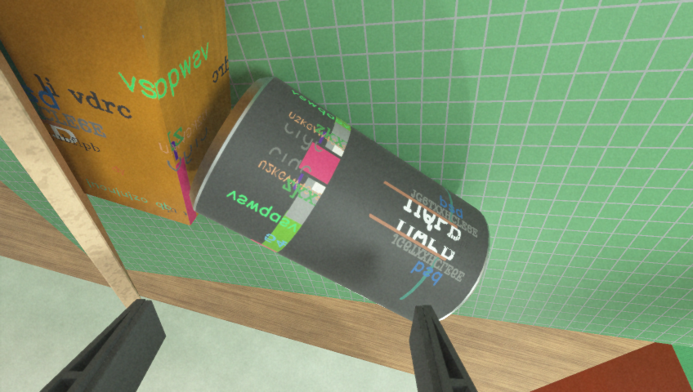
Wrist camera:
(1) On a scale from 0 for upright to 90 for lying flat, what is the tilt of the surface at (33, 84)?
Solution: 90 degrees
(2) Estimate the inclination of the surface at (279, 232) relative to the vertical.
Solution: 83 degrees
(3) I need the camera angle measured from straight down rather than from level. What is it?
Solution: 47 degrees
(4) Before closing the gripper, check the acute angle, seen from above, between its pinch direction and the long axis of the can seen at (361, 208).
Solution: 30 degrees
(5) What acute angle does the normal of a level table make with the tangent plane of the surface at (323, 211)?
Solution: 53 degrees
